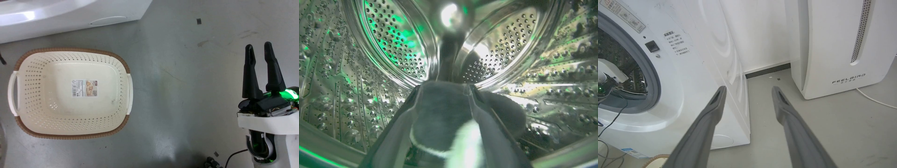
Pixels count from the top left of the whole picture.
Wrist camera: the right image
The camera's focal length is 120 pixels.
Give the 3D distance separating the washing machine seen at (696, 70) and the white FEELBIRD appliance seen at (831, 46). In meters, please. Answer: 0.440
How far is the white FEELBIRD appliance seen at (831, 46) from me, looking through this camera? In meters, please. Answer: 0.390
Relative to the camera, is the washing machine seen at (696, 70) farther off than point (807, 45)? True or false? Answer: false
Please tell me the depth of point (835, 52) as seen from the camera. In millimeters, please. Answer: 404
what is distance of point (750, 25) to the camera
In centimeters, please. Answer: 66.8
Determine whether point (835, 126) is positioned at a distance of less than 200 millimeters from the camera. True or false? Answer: false
